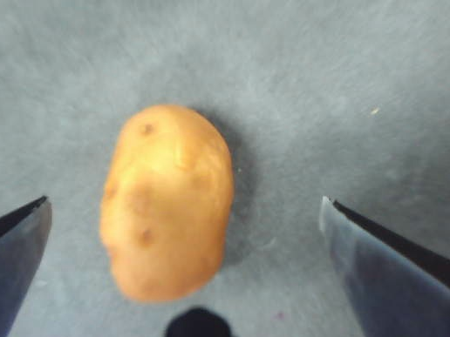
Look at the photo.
**Question:** Need the potato's length.
(A) 9.3 cm
(B) 5.0 cm
**Answer:** A

**Question:** Jaw opening for the potato?
(A) 4.2 cm
(B) 2.0 cm
(C) 2.9 cm
(D) 6.1 cm
**Answer:** D

**Question:** Need depth of the potato from the camera.
(A) 17.3 cm
(B) 25.2 cm
**Answer:** A

